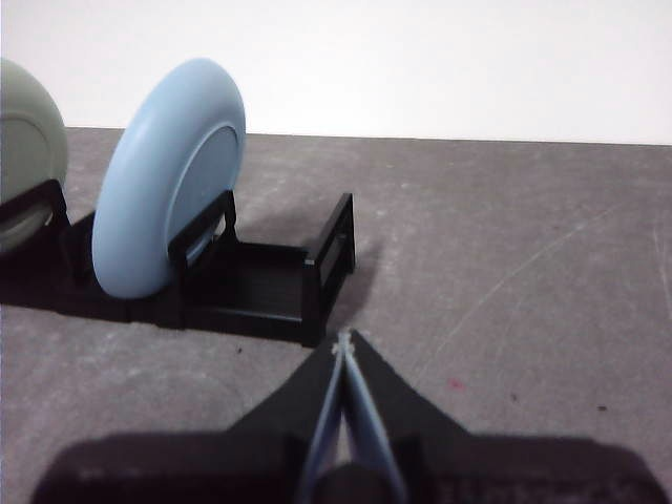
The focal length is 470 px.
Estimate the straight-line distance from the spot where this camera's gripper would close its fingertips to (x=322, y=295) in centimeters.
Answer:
23.0

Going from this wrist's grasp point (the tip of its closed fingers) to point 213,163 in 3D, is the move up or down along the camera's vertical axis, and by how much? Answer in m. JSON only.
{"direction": "up", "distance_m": 0.095}

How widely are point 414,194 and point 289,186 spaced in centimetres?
16.7

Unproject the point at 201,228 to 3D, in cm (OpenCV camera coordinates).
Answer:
(-11.8, -1.8, 39.0)

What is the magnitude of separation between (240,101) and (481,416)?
0.297 meters

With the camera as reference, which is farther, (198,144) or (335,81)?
(335,81)

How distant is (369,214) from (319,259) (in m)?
0.229

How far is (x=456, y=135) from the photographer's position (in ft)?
2.552

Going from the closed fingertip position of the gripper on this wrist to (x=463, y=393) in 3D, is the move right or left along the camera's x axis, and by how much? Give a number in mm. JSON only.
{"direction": "right", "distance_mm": 79}

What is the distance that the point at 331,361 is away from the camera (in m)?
0.107

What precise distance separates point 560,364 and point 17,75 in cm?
49.1

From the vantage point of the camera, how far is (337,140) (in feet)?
2.609

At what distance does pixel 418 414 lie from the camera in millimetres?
86

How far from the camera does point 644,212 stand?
523mm

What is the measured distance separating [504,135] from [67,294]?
25.43 inches

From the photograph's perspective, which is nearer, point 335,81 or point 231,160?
point 231,160

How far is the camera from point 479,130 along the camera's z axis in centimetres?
76.5

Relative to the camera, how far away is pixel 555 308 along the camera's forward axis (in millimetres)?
387

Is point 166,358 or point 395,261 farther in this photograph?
point 395,261

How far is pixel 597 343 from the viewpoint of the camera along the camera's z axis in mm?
349

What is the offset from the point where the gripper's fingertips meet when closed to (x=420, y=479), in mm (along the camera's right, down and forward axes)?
(10, 2, -75)

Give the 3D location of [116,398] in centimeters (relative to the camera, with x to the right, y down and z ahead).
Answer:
(-15.6, 10.1, 32.5)

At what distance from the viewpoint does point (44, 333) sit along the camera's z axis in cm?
38.8

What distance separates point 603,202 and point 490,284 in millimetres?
230

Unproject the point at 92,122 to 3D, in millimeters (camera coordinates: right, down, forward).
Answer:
(-485, -248, 919)

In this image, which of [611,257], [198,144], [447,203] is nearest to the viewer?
[198,144]

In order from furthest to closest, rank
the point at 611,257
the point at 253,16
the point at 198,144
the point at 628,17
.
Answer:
the point at 253,16
the point at 628,17
the point at 611,257
the point at 198,144
